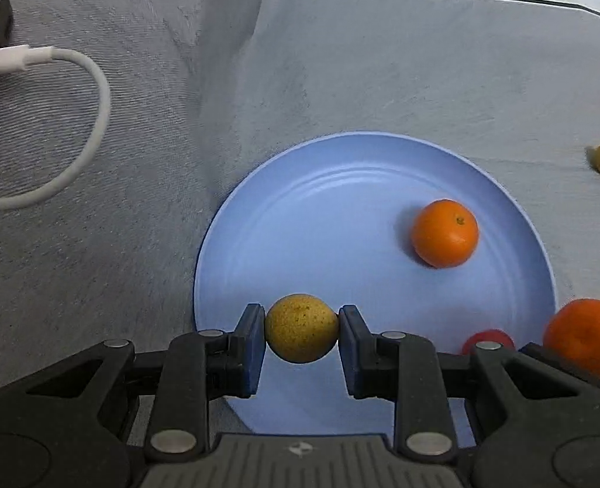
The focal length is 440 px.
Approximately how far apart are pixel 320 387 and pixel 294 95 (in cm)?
20.2

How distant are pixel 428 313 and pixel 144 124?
17.5 centimetres

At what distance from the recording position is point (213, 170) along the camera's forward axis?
0.794ft

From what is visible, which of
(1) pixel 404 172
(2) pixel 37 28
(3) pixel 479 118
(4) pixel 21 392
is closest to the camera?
(4) pixel 21 392

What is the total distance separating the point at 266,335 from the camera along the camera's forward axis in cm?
13.8

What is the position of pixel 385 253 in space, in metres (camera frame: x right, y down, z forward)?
(0.048, 0.006, 0.244)

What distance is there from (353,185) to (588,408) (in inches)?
8.20

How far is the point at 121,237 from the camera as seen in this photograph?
169 millimetres

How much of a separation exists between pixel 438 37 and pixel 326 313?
0.30m

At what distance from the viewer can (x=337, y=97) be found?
0.30 m

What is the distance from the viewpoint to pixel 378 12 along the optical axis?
0.35 metres

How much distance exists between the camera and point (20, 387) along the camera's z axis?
0.07 m

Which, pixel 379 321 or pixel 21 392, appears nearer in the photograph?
pixel 21 392

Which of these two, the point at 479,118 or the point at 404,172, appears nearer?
the point at 404,172

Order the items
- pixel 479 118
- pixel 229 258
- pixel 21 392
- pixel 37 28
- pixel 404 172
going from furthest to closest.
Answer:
pixel 479 118, pixel 404 172, pixel 229 258, pixel 37 28, pixel 21 392

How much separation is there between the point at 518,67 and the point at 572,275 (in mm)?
193

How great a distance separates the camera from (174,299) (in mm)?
196

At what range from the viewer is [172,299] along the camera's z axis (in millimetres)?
195

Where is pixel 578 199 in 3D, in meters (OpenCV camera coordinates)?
(0.205, -0.029, 0.272)

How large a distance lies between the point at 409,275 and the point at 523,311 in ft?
0.23

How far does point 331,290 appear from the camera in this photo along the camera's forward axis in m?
0.23

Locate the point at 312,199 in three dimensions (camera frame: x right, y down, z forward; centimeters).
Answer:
(0.7, -2.6, 25.3)

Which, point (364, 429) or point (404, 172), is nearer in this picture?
point (364, 429)
